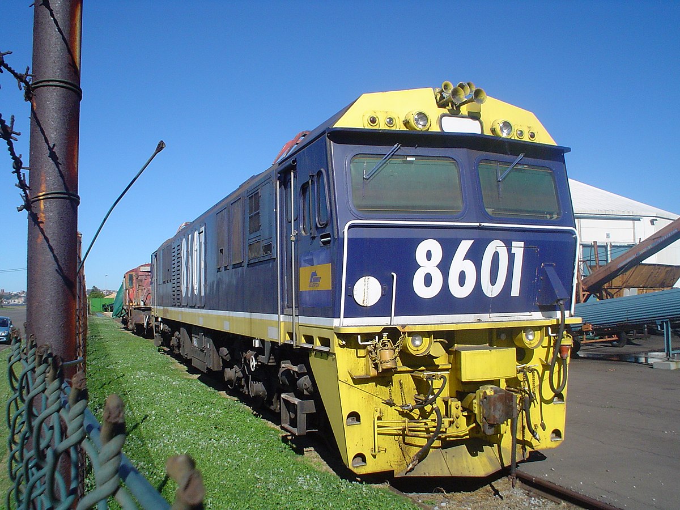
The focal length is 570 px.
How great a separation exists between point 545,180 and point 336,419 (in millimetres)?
3514

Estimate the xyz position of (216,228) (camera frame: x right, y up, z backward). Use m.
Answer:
(-2.28, 0.49, -10.45)

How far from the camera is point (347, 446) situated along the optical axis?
5180mm

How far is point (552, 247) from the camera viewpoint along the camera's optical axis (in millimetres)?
6164

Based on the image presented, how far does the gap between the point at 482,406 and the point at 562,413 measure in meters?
1.39

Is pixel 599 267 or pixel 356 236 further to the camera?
pixel 599 267

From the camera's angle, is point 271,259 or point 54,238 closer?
point 54,238

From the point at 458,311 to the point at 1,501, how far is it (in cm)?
461

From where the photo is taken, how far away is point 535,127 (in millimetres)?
6391

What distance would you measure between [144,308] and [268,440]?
2121 centimetres

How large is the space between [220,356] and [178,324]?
5.27 metres

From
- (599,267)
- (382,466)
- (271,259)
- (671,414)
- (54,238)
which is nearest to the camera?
(54,238)

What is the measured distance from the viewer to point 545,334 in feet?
20.0

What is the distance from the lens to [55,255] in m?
3.18

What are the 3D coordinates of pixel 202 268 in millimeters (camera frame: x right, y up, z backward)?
(-2832, -273, -11609)

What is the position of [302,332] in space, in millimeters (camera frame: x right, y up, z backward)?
(-401, -842, -6109)

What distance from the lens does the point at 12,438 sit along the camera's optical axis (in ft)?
8.68

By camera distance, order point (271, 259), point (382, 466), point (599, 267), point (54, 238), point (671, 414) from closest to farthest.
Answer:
point (54, 238) < point (382, 466) < point (271, 259) < point (671, 414) < point (599, 267)

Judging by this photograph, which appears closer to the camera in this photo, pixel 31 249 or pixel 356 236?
pixel 31 249

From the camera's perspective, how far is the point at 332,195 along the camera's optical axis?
5477 mm

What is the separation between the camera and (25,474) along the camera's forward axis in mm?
2297

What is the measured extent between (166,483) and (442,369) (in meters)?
2.91

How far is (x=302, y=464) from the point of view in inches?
242
